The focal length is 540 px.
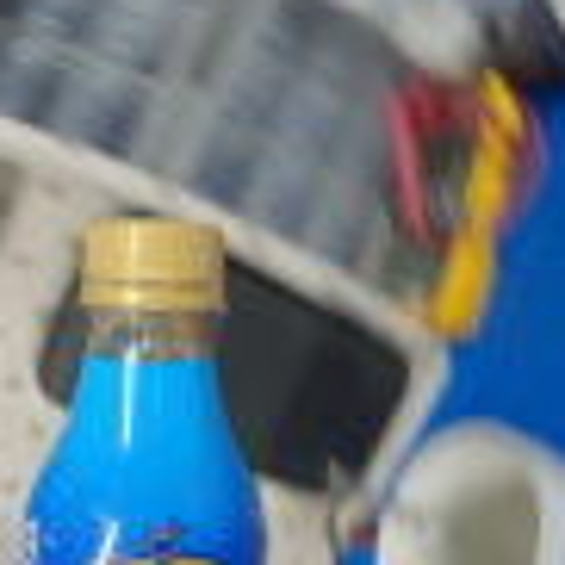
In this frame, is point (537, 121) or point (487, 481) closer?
point (487, 481)

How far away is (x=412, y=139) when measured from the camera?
1.212ft

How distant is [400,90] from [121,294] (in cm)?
35.4

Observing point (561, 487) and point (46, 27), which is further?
point (46, 27)

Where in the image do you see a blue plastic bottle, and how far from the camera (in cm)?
(152, 512), 8.7 cm

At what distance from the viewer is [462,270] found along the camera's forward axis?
1.041ft

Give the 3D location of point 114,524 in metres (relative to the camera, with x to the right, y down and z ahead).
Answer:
(-0.028, 0.042, 0.084)

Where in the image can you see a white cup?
(499, 537)

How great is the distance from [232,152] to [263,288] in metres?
0.124

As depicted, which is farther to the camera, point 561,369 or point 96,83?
point 96,83

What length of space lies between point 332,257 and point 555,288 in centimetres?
17.4

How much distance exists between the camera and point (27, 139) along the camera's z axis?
0.215 meters

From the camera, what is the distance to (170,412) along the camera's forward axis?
3.71 inches

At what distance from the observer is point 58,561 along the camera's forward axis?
83 millimetres

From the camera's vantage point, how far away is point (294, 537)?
0.363 meters

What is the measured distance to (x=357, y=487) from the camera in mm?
212

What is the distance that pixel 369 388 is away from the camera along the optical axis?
1.062ft

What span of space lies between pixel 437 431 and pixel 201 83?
267mm

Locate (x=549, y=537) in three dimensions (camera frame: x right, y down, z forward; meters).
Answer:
(0.096, 0.077, 0.150)
